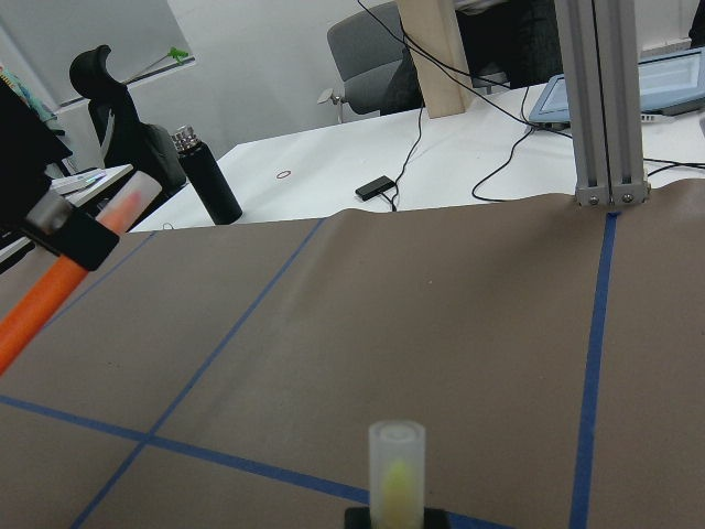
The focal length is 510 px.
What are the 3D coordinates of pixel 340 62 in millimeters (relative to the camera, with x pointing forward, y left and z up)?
(2394, 56, 944)

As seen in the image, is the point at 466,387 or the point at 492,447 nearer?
the point at 492,447

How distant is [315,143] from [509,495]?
121.6 centimetres

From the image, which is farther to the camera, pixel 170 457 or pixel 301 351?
pixel 301 351

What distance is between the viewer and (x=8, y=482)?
21.07 inches

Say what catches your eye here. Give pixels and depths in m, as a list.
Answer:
- yellow pen (397,475): 0.143 m
- black bottle (215,187): 1.124 m

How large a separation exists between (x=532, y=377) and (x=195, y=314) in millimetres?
448

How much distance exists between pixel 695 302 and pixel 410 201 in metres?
0.589

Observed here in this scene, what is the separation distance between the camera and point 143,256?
3.010 feet

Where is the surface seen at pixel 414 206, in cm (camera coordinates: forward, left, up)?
(93.4, -11.4, 10.3)

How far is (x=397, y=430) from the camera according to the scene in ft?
0.486

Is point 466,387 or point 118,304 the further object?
point 118,304

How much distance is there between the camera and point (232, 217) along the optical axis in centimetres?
117.0

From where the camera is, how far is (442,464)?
37.7 centimetres

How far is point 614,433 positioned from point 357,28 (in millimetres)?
2291

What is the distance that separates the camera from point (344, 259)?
0.660m

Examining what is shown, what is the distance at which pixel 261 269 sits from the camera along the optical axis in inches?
28.32

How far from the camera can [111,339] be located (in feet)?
2.318
